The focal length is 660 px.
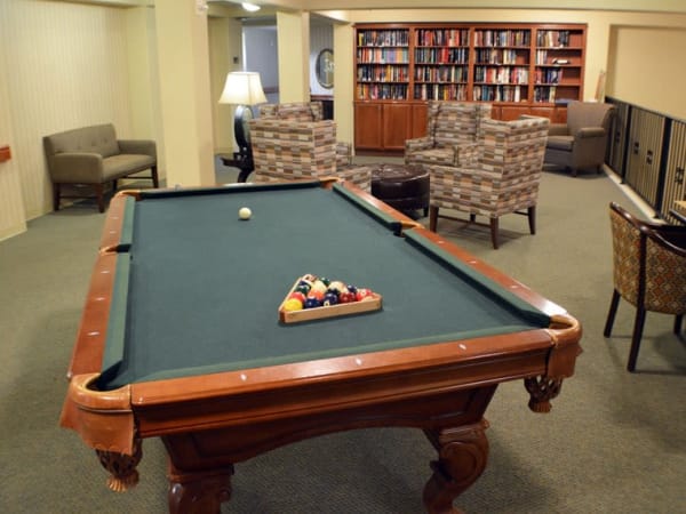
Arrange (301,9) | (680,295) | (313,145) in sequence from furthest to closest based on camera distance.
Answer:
(301,9)
(313,145)
(680,295)

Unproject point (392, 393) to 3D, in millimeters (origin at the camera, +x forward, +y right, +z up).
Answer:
(1700, 128, -352)

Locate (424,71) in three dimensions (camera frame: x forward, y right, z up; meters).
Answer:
(11.06, 1.37, 3.11)

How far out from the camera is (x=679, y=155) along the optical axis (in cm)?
689

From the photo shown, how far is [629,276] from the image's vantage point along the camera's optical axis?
3445 millimetres

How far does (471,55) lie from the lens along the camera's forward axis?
1080 centimetres

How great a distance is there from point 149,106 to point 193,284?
6.76m

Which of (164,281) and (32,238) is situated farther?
(32,238)

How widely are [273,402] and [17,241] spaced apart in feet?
16.8

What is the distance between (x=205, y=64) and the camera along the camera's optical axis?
5.96 metres

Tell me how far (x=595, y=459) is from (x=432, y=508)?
872mm

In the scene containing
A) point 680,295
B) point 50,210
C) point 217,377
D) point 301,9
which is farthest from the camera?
point 301,9

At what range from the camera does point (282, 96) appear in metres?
9.08

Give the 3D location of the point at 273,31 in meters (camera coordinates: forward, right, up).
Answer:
(17.12, -1.79, 5.85)

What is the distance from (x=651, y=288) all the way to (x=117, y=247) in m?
2.56

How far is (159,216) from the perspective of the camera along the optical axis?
3389mm

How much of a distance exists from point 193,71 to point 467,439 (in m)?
4.69

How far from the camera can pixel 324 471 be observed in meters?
2.61

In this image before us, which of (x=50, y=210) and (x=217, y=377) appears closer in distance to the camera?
(x=217, y=377)

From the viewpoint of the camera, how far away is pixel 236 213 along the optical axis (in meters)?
3.46

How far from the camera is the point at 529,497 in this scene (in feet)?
8.02

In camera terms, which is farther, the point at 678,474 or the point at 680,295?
the point at 680,295

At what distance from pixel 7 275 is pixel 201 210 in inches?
91.2
